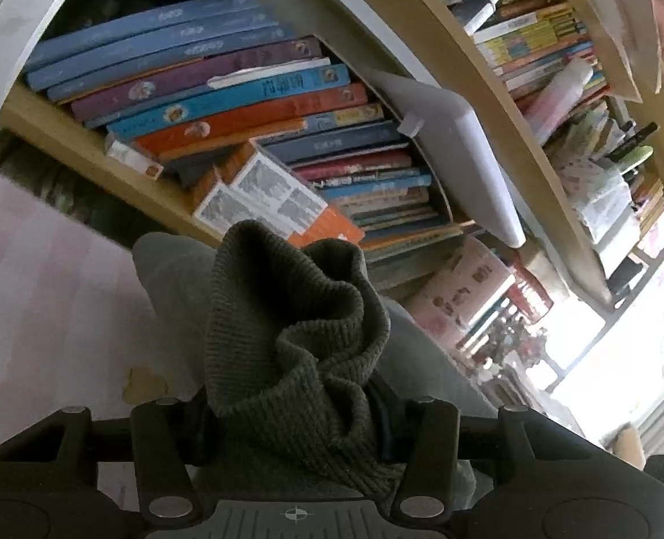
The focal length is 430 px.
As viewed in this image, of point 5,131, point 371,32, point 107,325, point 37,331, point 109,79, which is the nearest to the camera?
point 37,331

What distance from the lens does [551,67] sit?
18.35 inches

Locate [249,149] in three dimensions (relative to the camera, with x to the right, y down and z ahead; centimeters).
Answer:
(-6.9, -10.3, 35.3)

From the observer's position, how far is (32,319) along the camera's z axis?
0.595ft

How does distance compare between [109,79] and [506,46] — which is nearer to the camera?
[109,79]

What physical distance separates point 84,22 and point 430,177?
405mm

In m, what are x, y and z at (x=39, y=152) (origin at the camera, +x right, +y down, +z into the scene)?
(-0.264, -0.109, 0.314)

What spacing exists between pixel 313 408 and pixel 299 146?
1.158 feet

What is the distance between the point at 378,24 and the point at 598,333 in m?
0.68

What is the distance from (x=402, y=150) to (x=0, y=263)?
0.40 meters

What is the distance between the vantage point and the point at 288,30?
0.36 m

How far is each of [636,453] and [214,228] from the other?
3.25 m

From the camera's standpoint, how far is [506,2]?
40.6 cm

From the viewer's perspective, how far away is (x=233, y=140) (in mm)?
372

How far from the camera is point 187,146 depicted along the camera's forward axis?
37.2 centimetres

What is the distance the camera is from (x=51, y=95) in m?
0.30

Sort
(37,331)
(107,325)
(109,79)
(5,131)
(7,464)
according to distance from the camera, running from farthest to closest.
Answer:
(109,79) > (5,131) > (107,325) > (37,331) > (7,464)

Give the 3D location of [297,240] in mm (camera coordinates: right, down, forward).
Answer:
(-33, -28, 404)

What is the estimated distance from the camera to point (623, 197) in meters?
0.51

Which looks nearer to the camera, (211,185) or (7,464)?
(7,464)

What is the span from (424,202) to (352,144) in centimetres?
14.4

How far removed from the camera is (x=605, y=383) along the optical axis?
210.7cm

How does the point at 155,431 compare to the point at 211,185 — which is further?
the point at 211,185
